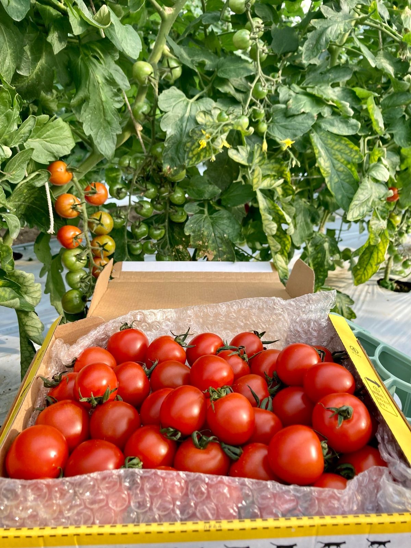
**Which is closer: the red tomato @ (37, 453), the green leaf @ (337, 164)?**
red tomato

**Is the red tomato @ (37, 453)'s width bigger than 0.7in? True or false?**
true

